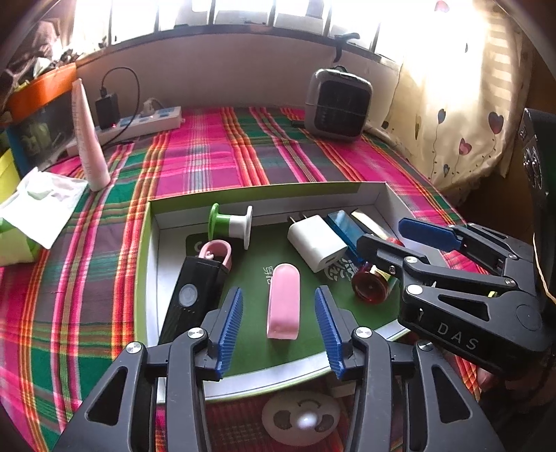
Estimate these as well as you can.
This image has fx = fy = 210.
Could you estimate how far the white charger near (316, 241) is from the camera in meters?
approx. 0.163 metres
Could you estimate how far the pink capsule near (284, 300) is from the camera in meters?
approx. 0.125 metres
Which one is closer to the lens, the point at (150, 375) or the black flashlight near (195, 296), in this image?
the point at (150, 375)
Could you estimate how far the point at (199, 340) is from the camera in meters?
approx. 0.072 metres
Which is closest to the camera between the point at (406, 102) and the point at (400, 364)?
the point at (400, 364)
Is the separation between the point at (233, 390) and the camera under 0.071 metres? Yes or no?
no
What's the camera-distance offset of the point at (321, 303) beyond the point at (345, 329) in meters?
approx. 0.023 metres
Give an estimate of the distance between the white charger near (316, 241) and the black flashlight near (195, 296). Answer in meters.
approx. 0.097 metres
